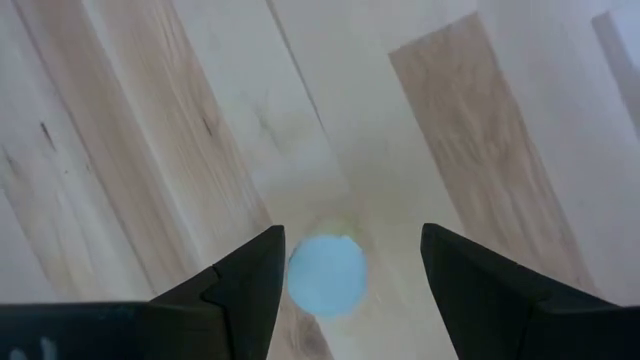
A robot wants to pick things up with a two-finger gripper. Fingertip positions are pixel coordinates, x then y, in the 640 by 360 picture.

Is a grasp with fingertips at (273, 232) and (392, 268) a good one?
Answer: Yes

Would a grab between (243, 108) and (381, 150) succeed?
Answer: No

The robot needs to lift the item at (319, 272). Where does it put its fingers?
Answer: [[277, 236], [389, 262]]

